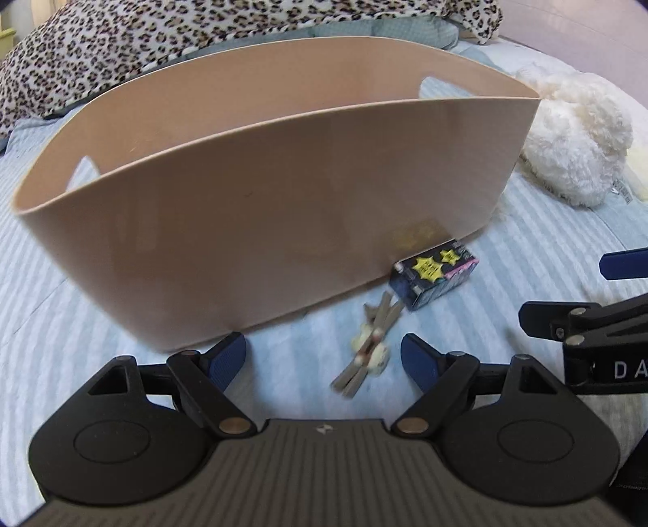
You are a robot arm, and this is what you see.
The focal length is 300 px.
- Locate the tan plastic bin and estimate the distance from the camera (centimeters). Write "NOT_FOUND" for anything that's not in the picture.
= (263, 194), 9.6 centimetres
- What is the true 3D distance from point (145, 35) to point (544, 359)? Give it in centimeters. Number only.
= 83.8
